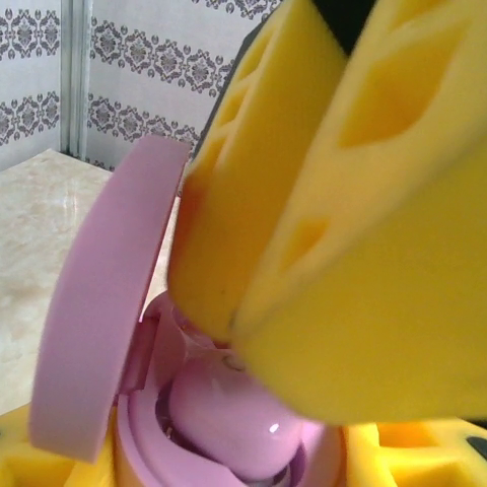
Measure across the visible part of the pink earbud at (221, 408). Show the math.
True size ≈ 2.2 cm
Edge pixels: (178, 370), (286, 466)
Size in pixels = √((286 - 178)² + (466 - 370)²) = 144 px
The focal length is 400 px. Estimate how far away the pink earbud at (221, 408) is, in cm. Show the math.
Depth = focal length × true size / size in pixels = 400 × 2.2 / 144 = 6.1 cm
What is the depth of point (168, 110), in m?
0.739
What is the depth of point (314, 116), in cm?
7.1
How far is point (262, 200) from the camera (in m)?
0.066
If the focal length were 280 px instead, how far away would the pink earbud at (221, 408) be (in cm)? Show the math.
Depth = focal length × true size / size in pixels = 280 × 2.2 / 144 = 4.3 cm
